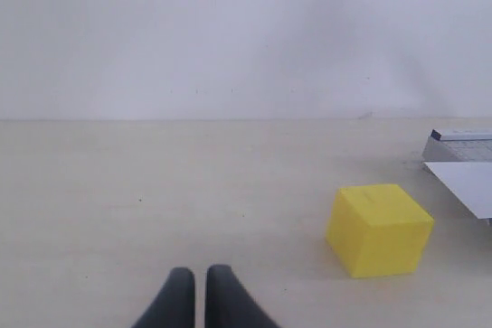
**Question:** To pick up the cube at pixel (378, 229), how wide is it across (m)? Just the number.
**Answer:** 0.088

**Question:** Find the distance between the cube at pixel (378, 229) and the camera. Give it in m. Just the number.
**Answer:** 0.364

